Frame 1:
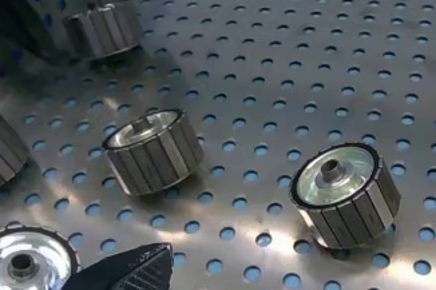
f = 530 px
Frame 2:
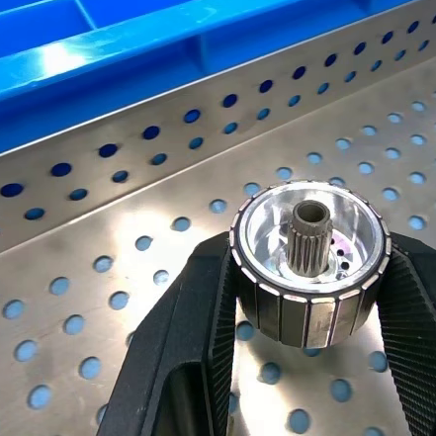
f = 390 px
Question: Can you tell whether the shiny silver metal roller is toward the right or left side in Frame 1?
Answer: Left.

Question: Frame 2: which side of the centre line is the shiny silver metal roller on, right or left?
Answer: Right.

